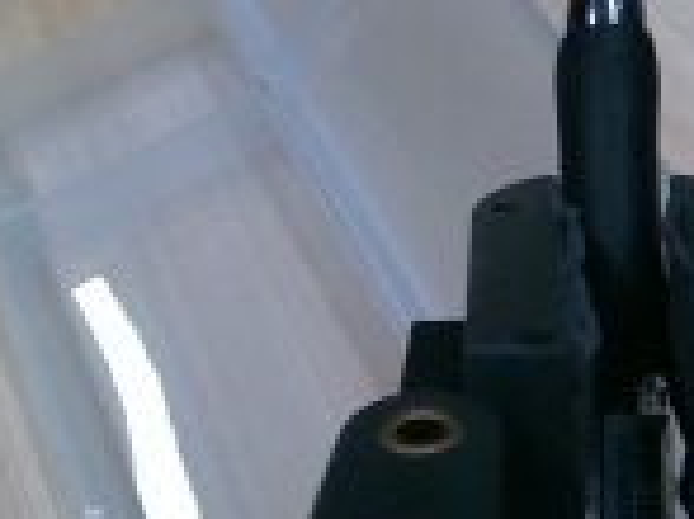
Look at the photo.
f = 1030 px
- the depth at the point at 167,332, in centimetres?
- Close to 24 centimetres.
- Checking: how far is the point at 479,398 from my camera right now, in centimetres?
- Roughly 7 centimetres from the viewpoint.
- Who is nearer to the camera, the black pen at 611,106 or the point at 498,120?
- Going with the black pen at 611,106.
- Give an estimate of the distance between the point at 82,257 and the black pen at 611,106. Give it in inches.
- I get 7 inches.
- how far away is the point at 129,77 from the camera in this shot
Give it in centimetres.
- 28 centimetres.
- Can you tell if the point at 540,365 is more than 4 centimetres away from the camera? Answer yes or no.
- Yes.
